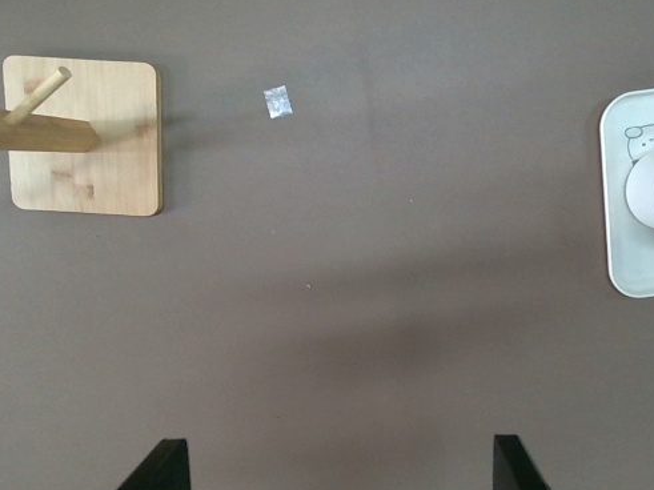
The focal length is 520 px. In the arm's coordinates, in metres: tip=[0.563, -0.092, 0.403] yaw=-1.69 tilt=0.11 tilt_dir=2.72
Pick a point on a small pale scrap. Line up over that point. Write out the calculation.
Small pale scrap: pixel (277, 103)
Going straight down, the gripper lands at: (380, 239)
Offset right in the image ≈ -0.107 m
Offset up in the image ≈ 0.146 m
Image right, in the arm's axes = (cos(yaw), sin(yaw)) = (cos(-1.69), sin(-1.69)) = (-0.119, -0.993)
Image up, in the arm's axes = (-sin(yaw), cos(yaw)) = (0.993, -0.119)
Move = offset right * image right + offset up * image up = -0.107 * (-0.119, -0.993) + 0.146 * (0.993, -0.119) = (0.158, 0.089) m
Target = tip + move = (0.563, -0.092) + (0.158, 0.089) = (0.721, -0.003) m
Length of the move = sqrt(0.158^2 + 0.089^2) = 0.181 m
Lined up to begin with (within 0.02 m)? 0.181 >= 0.02, so no
